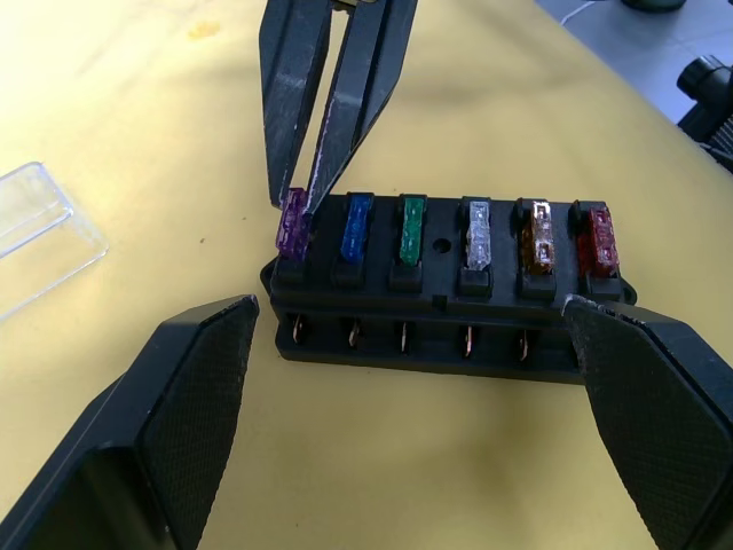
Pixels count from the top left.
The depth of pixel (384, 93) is 11.4 centimeters.
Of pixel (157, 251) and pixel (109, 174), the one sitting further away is pixel (109, 174).
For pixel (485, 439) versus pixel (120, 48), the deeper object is pixel (120, 48).
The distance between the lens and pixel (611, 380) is 8.2 centimeters.
